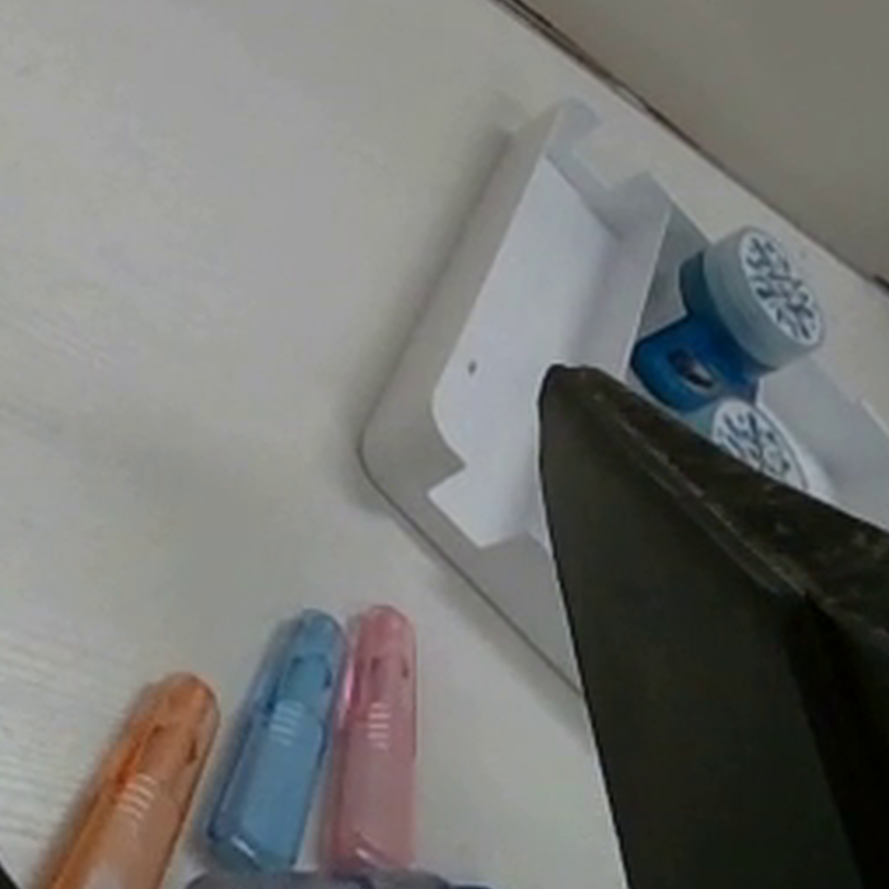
### I'm curious how wide the blue case at [274, 764] is. I need it in centimetres. Just the number.
2.7

